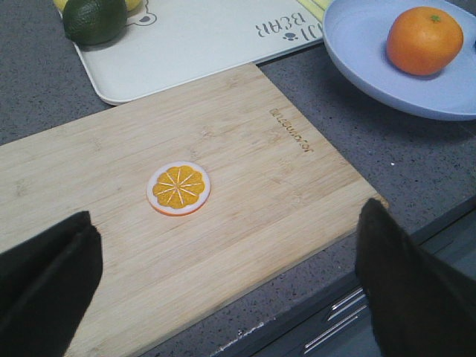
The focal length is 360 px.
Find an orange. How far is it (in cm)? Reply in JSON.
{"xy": [425, 37], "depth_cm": 39.7}
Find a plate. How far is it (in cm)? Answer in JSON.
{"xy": [355, 25], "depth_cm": 47.9}
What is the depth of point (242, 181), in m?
0.34
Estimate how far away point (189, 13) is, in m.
0.54
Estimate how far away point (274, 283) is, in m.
0.29
